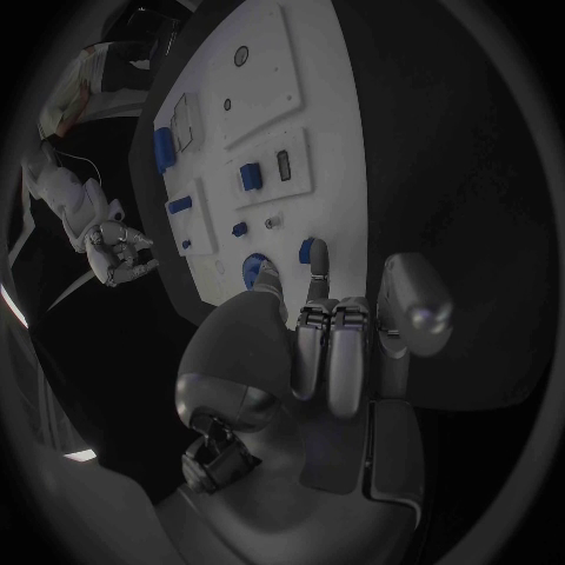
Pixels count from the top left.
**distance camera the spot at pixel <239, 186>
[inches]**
7.1 inches

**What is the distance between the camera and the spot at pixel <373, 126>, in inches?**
4.0 inches

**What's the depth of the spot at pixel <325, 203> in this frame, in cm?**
14.9 centimetres

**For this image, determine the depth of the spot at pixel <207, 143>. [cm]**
18.4 centimetres

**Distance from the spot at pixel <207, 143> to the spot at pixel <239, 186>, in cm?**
8.8 centimetres

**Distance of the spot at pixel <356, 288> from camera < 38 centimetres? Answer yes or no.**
yes

